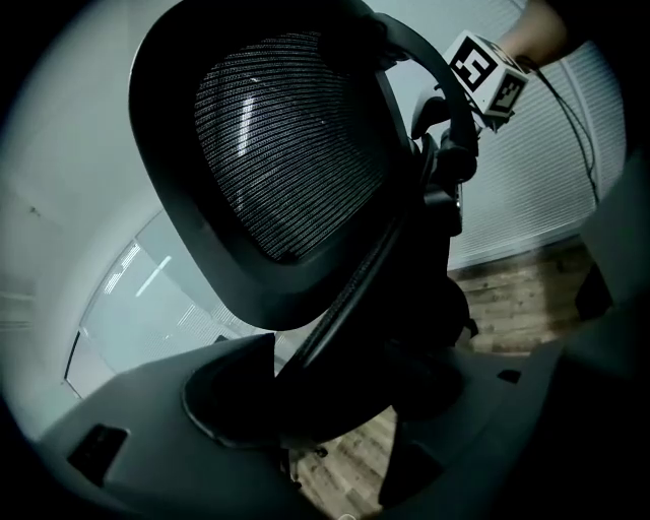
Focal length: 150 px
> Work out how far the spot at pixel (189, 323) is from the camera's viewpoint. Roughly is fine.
112 cm
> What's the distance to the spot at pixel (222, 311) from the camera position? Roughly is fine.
130 cm
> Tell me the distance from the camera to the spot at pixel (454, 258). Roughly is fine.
98 cm
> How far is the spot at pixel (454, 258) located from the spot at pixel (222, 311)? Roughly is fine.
209 cm
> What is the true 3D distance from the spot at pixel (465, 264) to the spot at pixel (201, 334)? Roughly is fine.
237 cm
